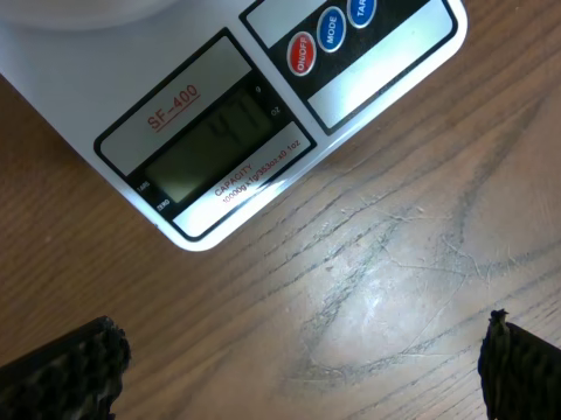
Looking through the camera, the point at [9, 172] is about 17.1 cm away.
The camera sees the point at [333, 321] at a depth of 19.3 cm.
Depth comparison of the point at [97, 43] and the point at [386, 133]: the farther is the point at [386, 133].
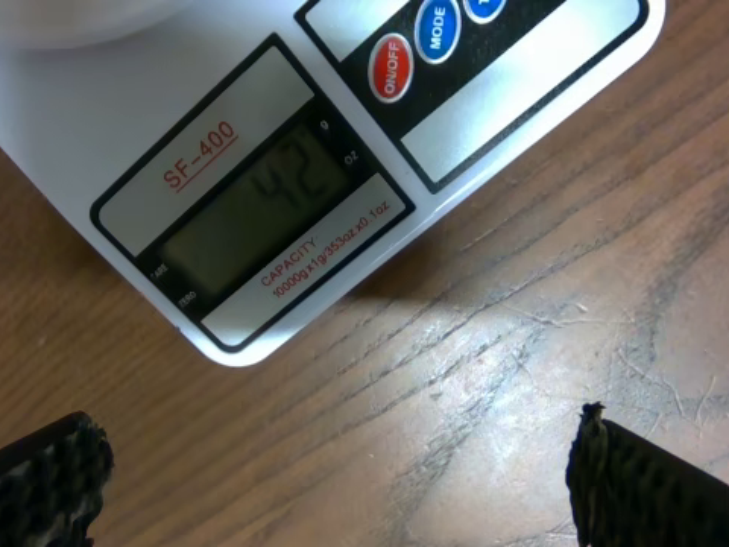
Looking through the camera, the point at [706, 412] is about 16.0 cm away.
The camera sees the point at [275, 126] at a depth of 12.3 cm.
Depth comparison of the point at [340, 369] and the point at [40, 29]: the farther is the point at [340, 369].
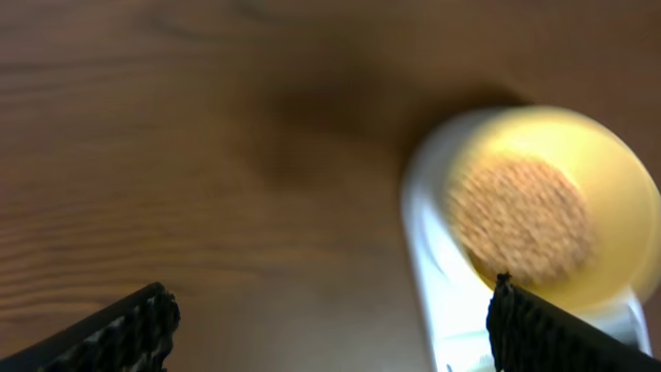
Looking through the camera, the point at [331, 348] is about 26.4 cm away.
The camera sees the point at [620, 125] at a depth of 28.8 cm.
Depth comparison of the point at [268, 80] and the point at [466, 194]: the farther is the point at [268, 80].
